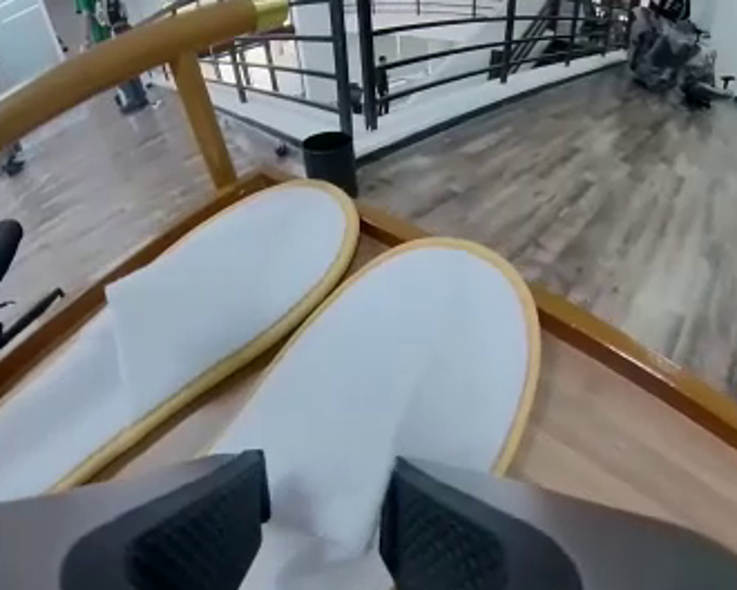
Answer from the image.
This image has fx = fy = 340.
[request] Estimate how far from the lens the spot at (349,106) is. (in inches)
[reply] 58.9 inches.
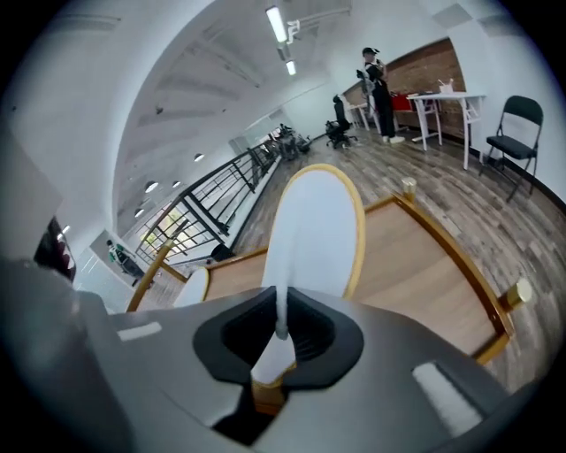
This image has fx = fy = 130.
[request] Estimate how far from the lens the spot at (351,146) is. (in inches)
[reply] 101.8 inches.
